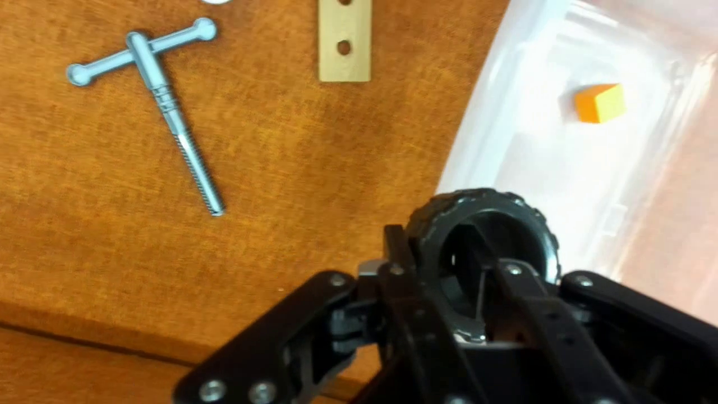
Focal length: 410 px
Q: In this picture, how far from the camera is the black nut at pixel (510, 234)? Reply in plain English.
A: Approximately 16.8cm.
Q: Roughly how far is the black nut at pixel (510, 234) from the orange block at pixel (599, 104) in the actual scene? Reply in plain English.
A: Around 22.6cm, point to point.
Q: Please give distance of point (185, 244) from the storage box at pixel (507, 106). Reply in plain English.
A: They're about 29.5cm apart.
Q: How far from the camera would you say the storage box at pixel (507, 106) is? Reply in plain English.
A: Approximately 35.2cm.
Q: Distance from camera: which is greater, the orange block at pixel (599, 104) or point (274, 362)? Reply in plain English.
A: The farther one is the orange block at pixel (599, 104).
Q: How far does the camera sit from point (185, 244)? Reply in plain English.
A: Roughly 34.2cm from the viewpoint.
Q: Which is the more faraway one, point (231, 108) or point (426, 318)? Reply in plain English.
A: Farther: point (231, 108)
